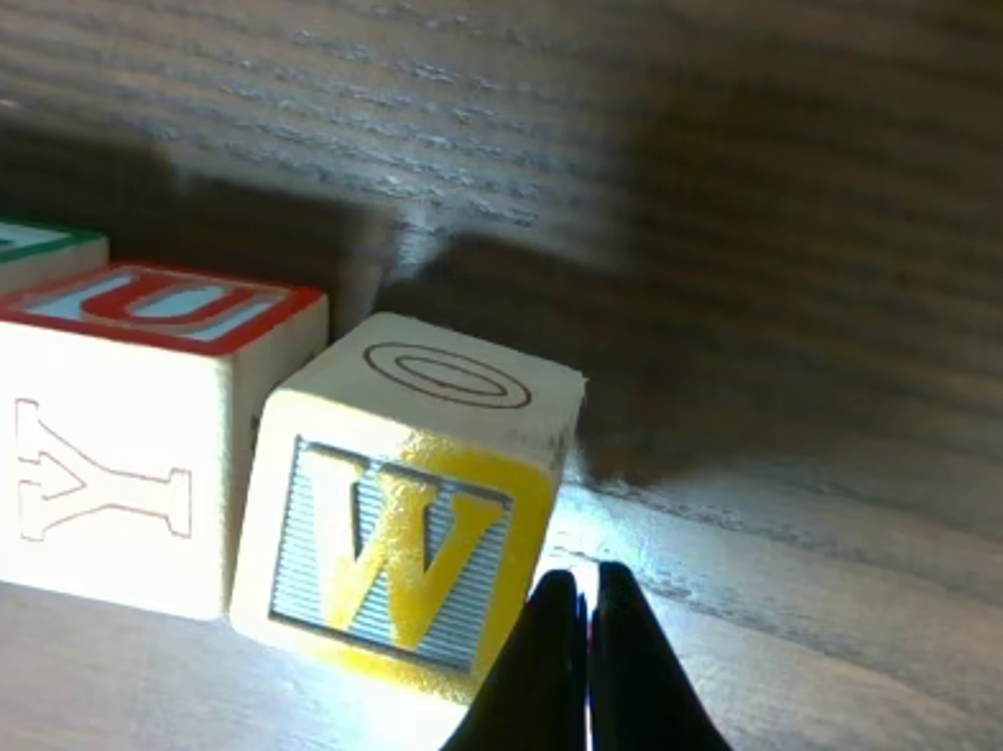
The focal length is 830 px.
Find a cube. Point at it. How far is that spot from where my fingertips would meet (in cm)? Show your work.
Where the fingertips would meet: pixel (570, 637), depth ≈ 9.5 cm
Cube: pixel (417, 427), depth ≈ 8.3 cm
Forward = object depth - fingertip depth = 8.3 - 9.5 = -1.2 cm
Right of the fingertips ≈ -1.5 cm
Down from the fingertips ≈ -2.5 cm
Distance = √(forward² + right² + down²) = √((-1.2)² + (-1.5)² + (-2.5)²) = 3.2 cm
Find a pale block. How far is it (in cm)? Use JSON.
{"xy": [128, 361], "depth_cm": 8.2}
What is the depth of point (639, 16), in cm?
9.6
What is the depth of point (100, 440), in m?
0.085
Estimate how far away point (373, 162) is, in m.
0.104
